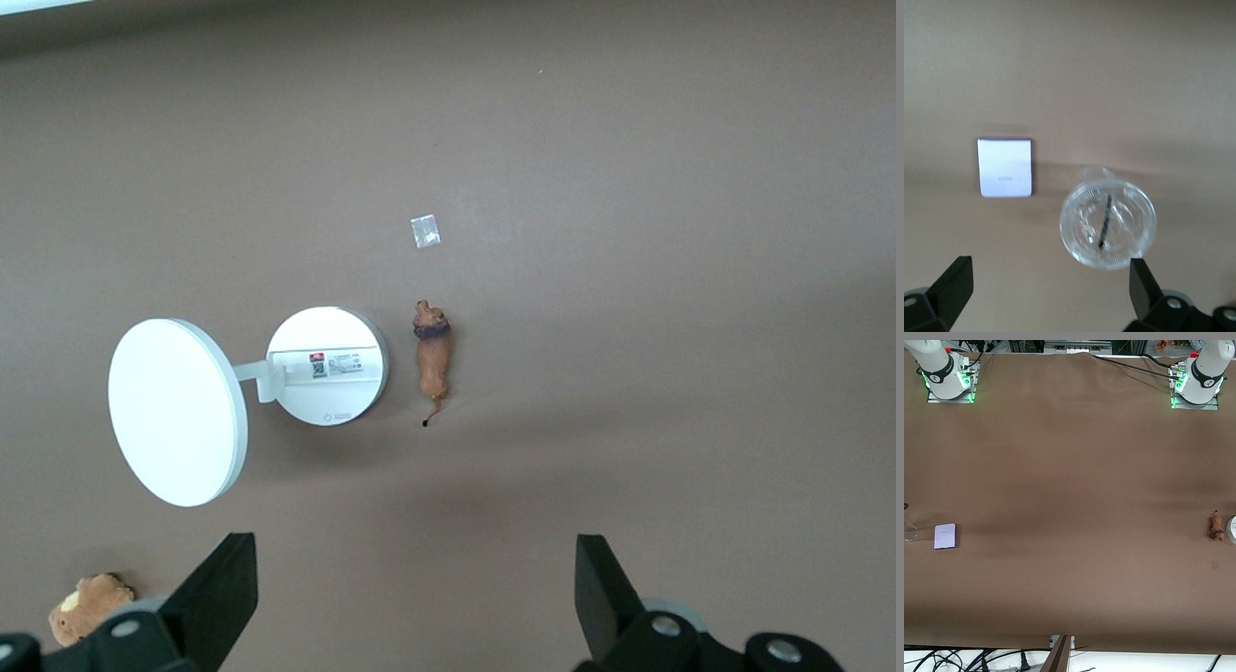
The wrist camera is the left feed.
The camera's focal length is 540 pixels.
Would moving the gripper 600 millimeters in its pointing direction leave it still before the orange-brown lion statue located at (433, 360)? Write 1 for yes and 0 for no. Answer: 0
